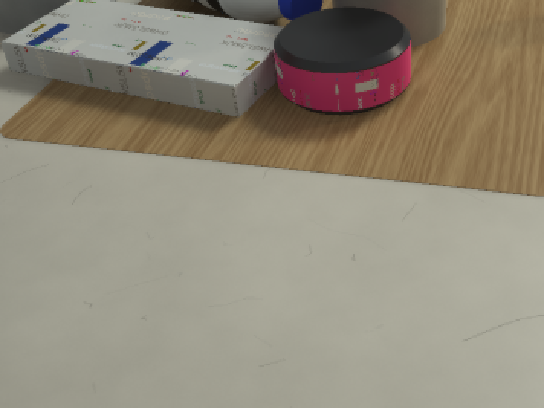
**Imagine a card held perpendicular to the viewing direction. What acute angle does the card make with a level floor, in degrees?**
Around 53 degrees

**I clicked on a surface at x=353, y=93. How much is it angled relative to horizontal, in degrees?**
Around 90 degrees

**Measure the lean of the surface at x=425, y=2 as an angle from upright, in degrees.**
Around 1 degree

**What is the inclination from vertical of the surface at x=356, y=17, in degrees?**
Around 90 degrees

